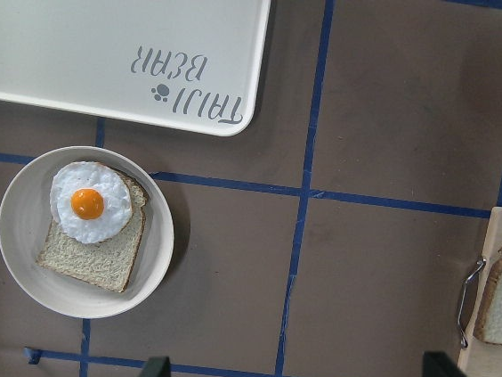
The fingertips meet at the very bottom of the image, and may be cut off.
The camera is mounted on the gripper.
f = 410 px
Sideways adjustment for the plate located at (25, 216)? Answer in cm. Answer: 29.0 cm left to line up with the plate located at (25, 216).
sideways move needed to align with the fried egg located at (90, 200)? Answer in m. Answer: 0.203 m left, roughly.
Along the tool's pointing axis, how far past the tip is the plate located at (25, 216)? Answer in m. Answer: Around 0.324 m forward.
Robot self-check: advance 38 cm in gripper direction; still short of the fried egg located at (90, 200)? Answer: no
